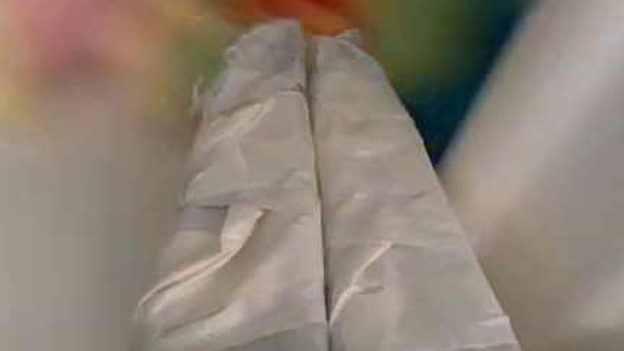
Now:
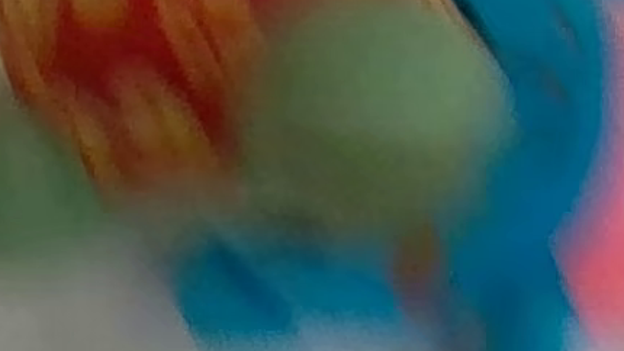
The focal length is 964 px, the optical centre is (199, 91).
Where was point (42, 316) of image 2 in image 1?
[158, 168]
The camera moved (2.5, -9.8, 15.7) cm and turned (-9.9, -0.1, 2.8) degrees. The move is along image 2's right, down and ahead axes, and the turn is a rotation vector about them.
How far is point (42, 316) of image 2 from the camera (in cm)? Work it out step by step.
In image 1: (158, 168)
Lens distortion: small
Corrected for the turn = (158, 168) rotated by (9.9, 0.1, -2.8) degrees = (159, 3)
Parallax in y = 3 − 316 = -313 px
Pixels from centre = 3 − 91 = -88 px
Depth = (focal length × move down − pixels from centre × move ahead) / parallax = (964 × (-9.8) − (-88) × 15.7) / (-313) = (-9447.2 − (-1381.6)) / (-313) = -8065.6 / (-313) = 25.8 cm
